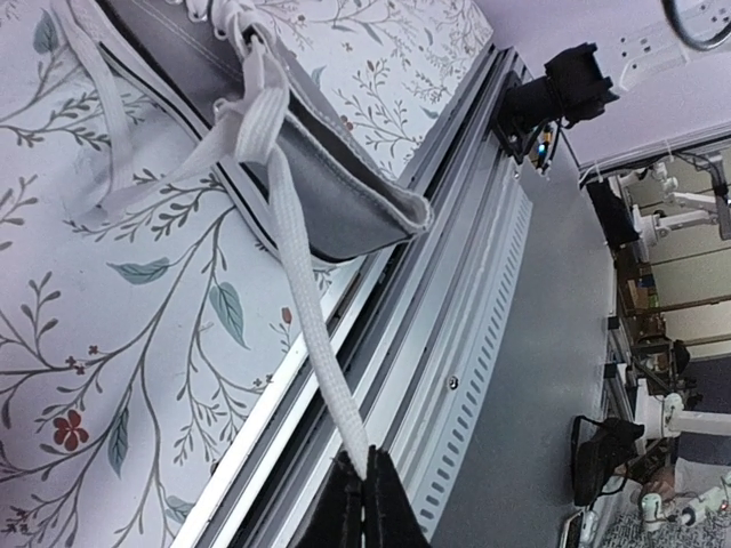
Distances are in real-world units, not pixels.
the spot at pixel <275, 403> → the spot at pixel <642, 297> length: 4837 millimeters.
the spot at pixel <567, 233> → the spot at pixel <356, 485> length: 572 millimeters.
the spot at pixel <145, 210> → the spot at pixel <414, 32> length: 332 millimeters.
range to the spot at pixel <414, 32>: 354 millimeters.
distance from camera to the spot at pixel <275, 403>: 185 millimeters.
